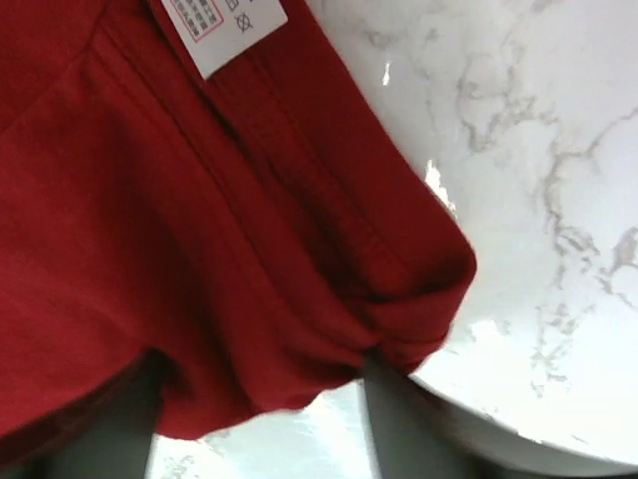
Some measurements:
Scanning sideways across the image, starting from which edge, left or right, would the red cloth located at (86, 206) turn up later? -> right
To bring the red cloth located at (86, 206) to the middle of the view, should the image content be dragged left or right? -> right
